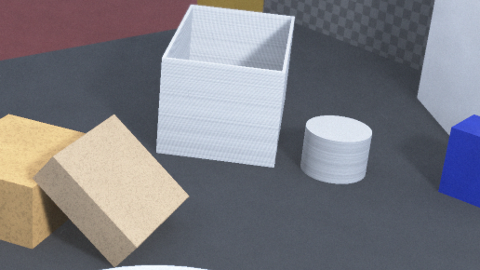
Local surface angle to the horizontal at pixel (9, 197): 90 deg
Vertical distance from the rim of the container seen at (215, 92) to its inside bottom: 7.6 cm
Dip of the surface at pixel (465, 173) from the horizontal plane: 90 deg
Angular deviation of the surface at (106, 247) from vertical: 0 deg
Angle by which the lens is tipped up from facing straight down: 67 deg
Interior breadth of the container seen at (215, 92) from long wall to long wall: 8.9 cm
